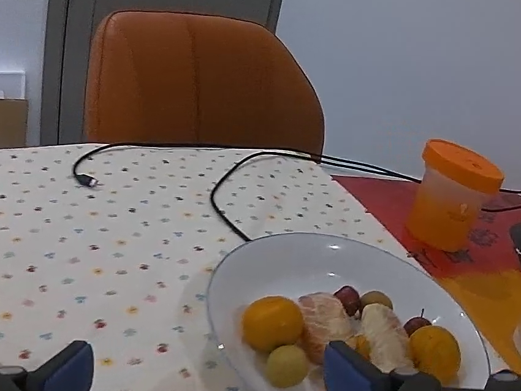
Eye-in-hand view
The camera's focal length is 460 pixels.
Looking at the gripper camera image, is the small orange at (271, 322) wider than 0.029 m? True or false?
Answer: True.
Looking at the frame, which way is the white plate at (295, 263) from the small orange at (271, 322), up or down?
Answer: Up.
